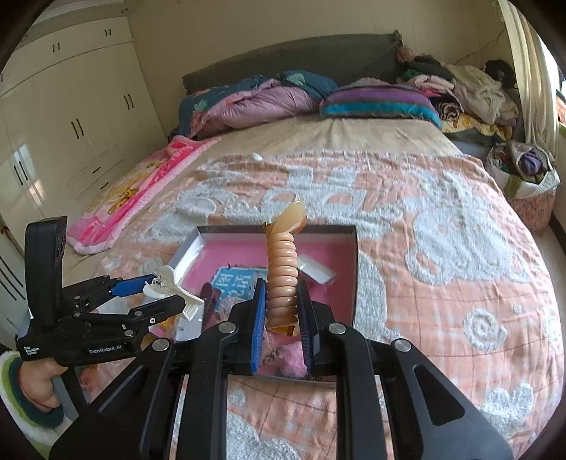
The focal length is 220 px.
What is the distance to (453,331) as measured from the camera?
18.1 cm

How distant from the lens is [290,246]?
0.425 ft

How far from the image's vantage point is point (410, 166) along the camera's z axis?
1.579 ft

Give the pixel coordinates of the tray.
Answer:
[352,279]

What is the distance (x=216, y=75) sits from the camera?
1670 millimetres

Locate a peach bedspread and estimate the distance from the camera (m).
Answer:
(443, 248), 0.278 m

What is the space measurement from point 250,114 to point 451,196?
3.640ft

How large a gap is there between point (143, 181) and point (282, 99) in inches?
33.82

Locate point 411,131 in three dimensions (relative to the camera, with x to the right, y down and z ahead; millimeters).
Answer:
(526, -409, 689)

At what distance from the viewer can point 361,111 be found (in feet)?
2.894

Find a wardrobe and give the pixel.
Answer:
[63,123]

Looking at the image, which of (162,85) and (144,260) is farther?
(162,85)

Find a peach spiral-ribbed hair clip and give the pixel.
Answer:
(283, 272)

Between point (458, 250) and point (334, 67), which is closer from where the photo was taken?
point (458, 250)

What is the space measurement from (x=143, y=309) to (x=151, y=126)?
300.1 centimetres

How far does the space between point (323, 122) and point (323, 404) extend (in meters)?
1.046

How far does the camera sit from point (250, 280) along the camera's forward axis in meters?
0.323

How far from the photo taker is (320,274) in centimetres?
28.3

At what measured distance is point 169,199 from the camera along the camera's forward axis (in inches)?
25.32

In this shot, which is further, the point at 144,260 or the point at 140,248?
the point at 140,248

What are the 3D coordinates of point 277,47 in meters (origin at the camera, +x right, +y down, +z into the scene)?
(-0.036, -1.661, 1.421)
